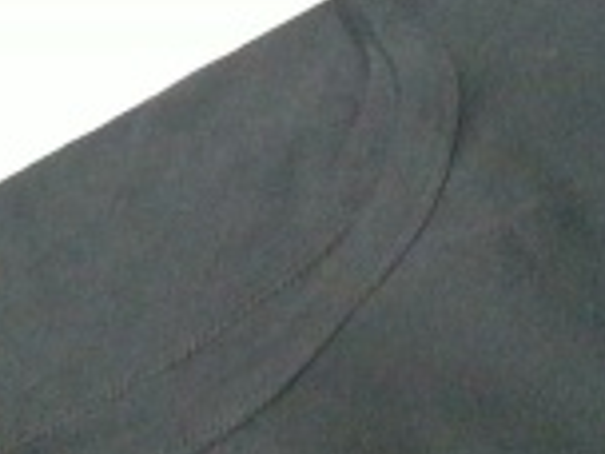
In terms of distance from the camera, does the spot at pixel (503, 33) exceed the spot at pixel (595, 444)? True or false?
True.

The spot at pixel (407, 344) is how far from the round collar located at (364, 209), in centimeters? A rough figure will do. Number only.
4

The round collar located at (364, 209) — depth, in centimeters? A rough figure will do. Number only.
24

Checking: how far is the spot at pixel (407, 344) from my camera right now, in centimeters? A rough figure will do. Number only.
21

